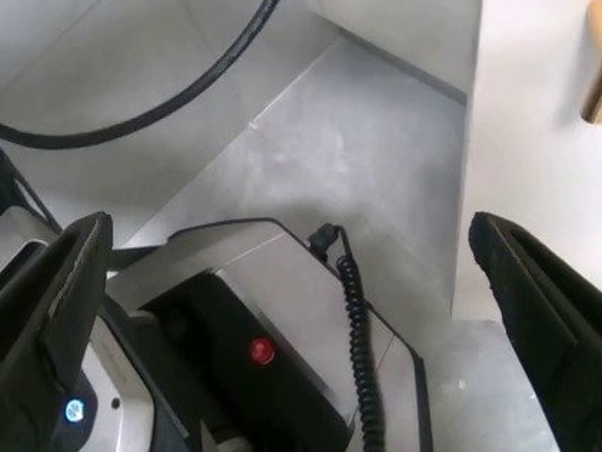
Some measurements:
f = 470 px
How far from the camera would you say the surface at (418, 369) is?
It's about 26.8 in away.

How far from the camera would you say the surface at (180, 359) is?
It's about 22.6 in away.

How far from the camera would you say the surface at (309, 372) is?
It's about 26.9 in away.

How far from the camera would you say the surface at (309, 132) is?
It's about 35.7 in away.

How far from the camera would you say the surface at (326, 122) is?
It's about 35.5 in away.

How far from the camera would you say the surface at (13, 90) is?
It's about 24.8 in away.

